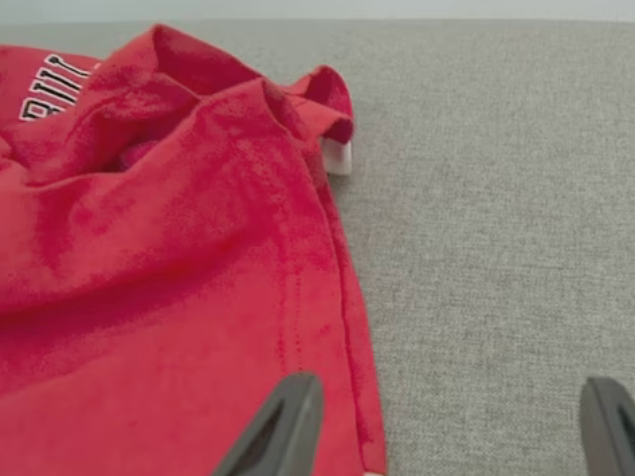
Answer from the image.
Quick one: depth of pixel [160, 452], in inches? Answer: Somewhere near 6.3 inches.
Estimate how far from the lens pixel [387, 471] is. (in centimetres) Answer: About 15.2 centimetres.
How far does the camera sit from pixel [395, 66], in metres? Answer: I'd say 0.321 metres.
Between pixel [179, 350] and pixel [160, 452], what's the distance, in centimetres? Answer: The distance is about 2.9 centimetres.
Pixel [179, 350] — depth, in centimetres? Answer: That's 18.1 centimetres.
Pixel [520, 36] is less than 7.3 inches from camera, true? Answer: no
